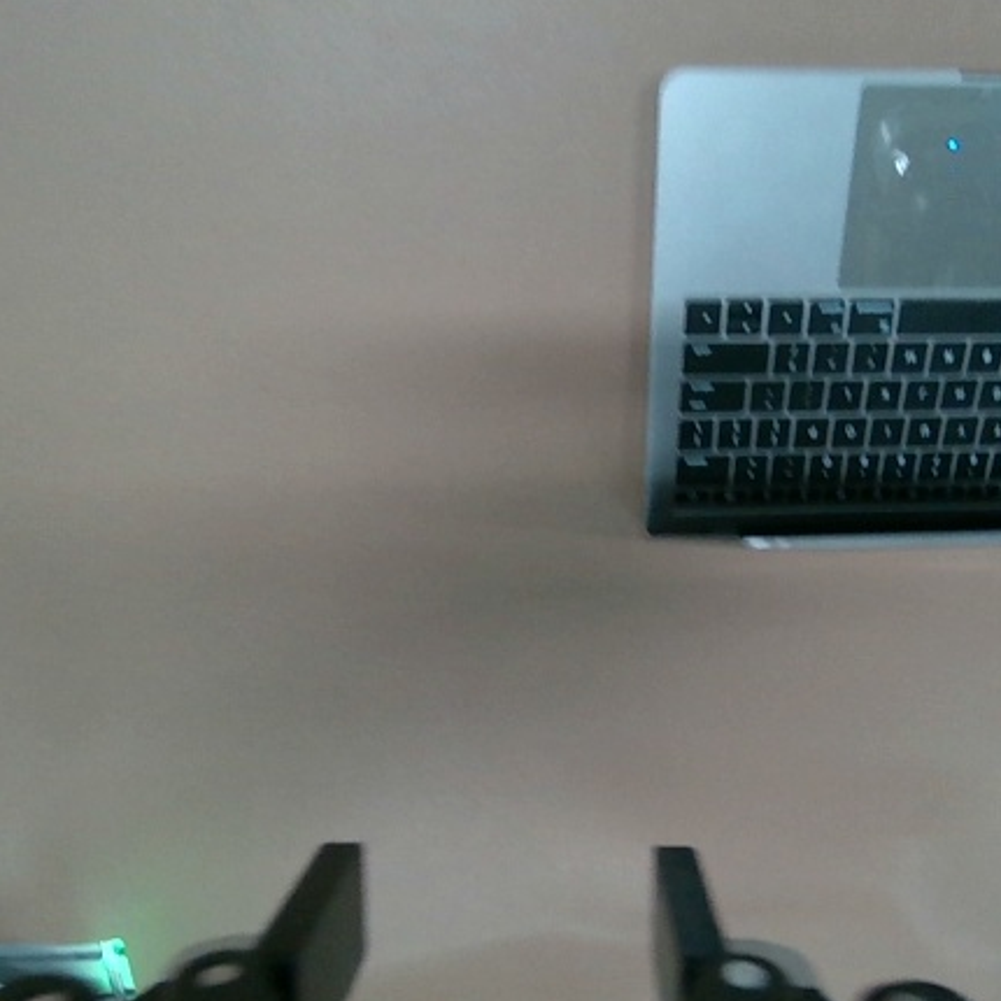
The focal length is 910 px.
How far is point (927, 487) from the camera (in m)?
0.452
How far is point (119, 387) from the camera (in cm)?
40.8
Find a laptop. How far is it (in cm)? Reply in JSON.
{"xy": [962, 306], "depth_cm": 41.3}
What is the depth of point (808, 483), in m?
0.447
